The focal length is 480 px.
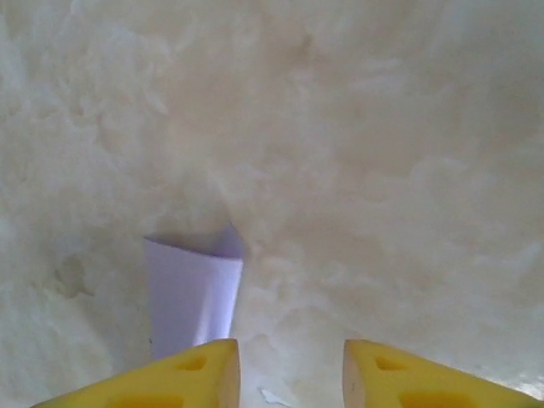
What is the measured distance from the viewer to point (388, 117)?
161 mm

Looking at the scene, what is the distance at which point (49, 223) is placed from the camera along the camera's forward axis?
0.314m

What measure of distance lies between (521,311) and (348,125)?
0.084 meters

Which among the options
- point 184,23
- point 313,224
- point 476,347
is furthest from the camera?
point 184,23

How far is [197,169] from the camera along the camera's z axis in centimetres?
22.1

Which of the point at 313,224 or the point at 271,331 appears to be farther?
the point at 271,331

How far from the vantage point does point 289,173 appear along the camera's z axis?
0.191 metres

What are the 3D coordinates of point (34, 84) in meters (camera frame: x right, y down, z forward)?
(-0.147, -0.074, 0.294)

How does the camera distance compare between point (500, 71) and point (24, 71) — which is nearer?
point (500, 71)

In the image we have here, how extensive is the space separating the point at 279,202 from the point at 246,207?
0.019m

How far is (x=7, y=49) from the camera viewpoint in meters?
0.306

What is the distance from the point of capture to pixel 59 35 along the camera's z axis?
0.268m

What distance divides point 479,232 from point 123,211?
0.186 m

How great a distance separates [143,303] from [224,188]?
96mm

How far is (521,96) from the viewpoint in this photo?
0.135 meters

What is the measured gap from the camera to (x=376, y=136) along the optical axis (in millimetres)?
165

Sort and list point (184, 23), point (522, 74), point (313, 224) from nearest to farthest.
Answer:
point (522, 74) < point (313, 224) < point (184, 23)

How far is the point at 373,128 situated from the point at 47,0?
214 mm

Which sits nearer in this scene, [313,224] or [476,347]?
[476,347]

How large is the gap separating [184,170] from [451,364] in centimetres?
14.1

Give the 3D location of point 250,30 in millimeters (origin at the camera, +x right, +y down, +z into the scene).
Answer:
(-8, -70, 188)

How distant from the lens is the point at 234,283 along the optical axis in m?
0.216

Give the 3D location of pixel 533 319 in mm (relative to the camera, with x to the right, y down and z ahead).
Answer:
(82, 36, 145)
